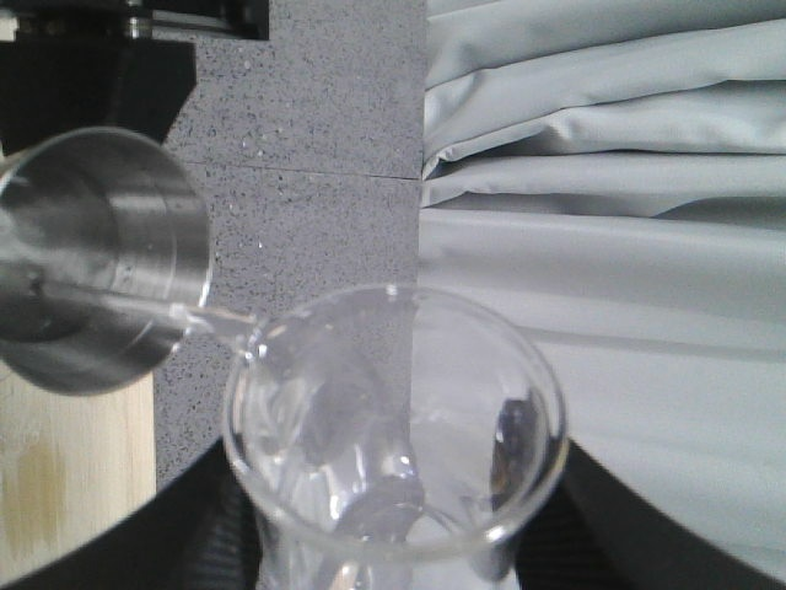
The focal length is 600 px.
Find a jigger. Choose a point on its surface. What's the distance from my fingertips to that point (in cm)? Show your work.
Where the fingertips would meet: at (401, 445), depth ≈ 11.7 cm
Jigger: at (102, 214), depth ≈ 11.8 cm
Forward = object depth − fingertip depth = 11.8 − 11.7 = 0.1 cm
Right of the fingertips ≈ -5.8 cm
Down from the fingertips ≈ -4.5 cm
Straight-line distance = √(forward² + right² + down²) = √(0.1² + (-5.8)² + (-4.5)²) = 7.3 cm
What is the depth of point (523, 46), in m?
0.528
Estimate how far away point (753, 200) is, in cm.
45.0
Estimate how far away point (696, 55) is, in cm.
44.2
